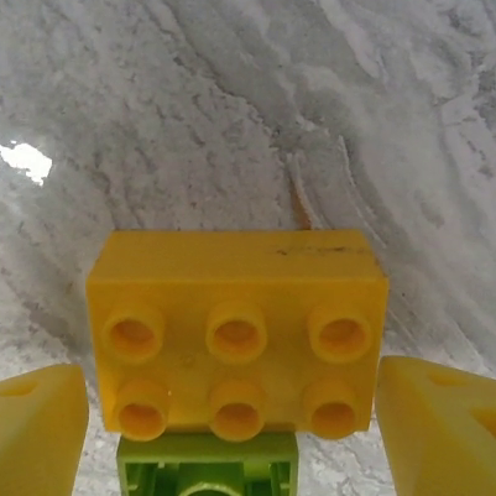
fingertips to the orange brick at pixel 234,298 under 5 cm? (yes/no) yes
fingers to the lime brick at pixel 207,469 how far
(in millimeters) 16
